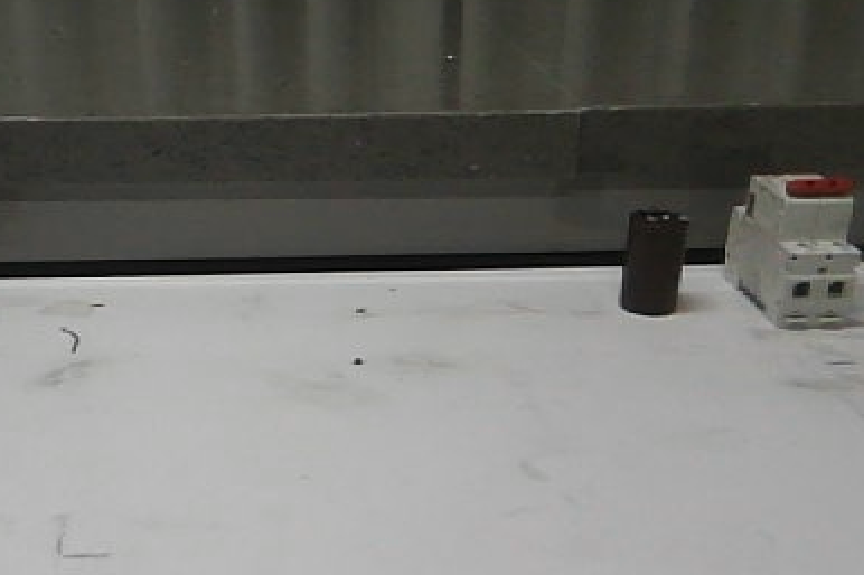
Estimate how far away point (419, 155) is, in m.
0.621
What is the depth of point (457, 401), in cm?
50.9
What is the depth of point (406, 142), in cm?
62.0
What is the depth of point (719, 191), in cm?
65.2
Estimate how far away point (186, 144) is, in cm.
62.0
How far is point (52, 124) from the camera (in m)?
0.618
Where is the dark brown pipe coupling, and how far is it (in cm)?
(654, 262), 57.7 cm
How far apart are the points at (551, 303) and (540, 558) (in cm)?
24.3
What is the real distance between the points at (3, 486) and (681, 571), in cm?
26.3
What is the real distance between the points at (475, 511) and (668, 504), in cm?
7.6
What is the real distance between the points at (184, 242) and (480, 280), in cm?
17.8
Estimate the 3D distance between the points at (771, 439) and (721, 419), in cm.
2.4
